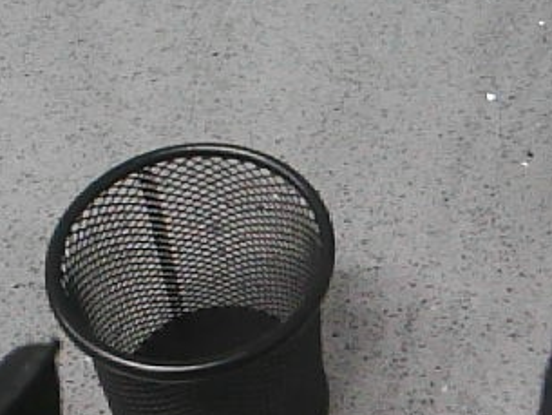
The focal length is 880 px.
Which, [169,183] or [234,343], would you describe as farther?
[234,343]

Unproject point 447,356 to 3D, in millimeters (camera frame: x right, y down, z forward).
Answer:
(69, 59, 356)

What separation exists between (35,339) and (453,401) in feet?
0.56

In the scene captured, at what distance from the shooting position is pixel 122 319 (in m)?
0.33

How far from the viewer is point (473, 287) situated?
1.236ft

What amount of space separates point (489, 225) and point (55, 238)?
204 mm

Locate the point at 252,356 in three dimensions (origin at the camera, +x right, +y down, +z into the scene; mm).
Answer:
(-7, 42, 253)

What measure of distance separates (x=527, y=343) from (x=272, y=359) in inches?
5.54

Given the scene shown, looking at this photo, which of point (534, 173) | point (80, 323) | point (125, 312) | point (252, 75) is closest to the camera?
point (80, 323)

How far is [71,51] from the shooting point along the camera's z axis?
19.38 inches

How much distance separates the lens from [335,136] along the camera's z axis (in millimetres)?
440

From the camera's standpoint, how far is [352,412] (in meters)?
0.34

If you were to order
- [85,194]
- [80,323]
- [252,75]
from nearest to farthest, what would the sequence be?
[80,323]
[85,194]
[252,75]

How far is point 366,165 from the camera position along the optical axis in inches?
16.77

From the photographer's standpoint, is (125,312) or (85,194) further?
(125,312)

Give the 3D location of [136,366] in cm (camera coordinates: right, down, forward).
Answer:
(-3.8, 4.4, 25.1)

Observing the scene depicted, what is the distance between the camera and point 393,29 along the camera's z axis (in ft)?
1.61

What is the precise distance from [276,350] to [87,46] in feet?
0.95

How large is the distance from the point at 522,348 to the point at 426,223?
0.07 m

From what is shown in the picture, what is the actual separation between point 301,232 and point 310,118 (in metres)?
0.16

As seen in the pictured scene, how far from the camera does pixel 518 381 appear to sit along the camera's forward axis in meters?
0.35

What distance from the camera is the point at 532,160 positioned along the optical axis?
1.388ft
